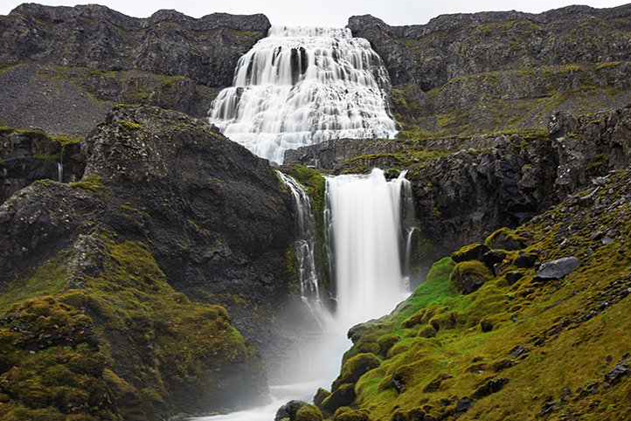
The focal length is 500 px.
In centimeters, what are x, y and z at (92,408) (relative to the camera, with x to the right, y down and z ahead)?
(-822, 732, 1846)

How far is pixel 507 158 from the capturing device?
44.4 metres

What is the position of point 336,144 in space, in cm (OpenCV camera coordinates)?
(314, -977, 7494)

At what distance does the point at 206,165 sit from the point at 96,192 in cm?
973

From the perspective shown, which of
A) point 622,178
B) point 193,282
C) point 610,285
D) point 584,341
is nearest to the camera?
point 584,341

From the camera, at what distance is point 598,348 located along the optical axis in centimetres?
1390

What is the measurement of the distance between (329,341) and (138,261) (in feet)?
55.6

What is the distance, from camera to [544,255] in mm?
25334

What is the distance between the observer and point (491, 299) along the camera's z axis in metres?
24.5

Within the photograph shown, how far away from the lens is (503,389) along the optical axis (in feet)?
51.5

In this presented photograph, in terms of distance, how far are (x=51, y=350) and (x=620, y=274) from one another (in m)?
22.2

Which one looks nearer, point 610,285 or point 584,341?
point 584,341

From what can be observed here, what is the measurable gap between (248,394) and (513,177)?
29.0 meters

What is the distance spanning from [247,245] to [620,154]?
28.7 m

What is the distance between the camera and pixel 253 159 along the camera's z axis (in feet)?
151

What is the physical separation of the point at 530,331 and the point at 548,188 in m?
25.1

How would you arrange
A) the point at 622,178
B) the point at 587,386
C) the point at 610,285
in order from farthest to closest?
the point at 622,178
the point at 610,285
the point at 587,386

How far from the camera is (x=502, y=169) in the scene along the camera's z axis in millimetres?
44061

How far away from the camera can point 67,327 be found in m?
20.8

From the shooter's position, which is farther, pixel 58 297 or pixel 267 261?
pixel 267 261

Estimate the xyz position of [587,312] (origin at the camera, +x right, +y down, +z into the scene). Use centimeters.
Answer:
(965, 361, 1707)

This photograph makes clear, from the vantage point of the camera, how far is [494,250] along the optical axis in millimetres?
28986

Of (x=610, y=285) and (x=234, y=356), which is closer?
(x=610, y=285)
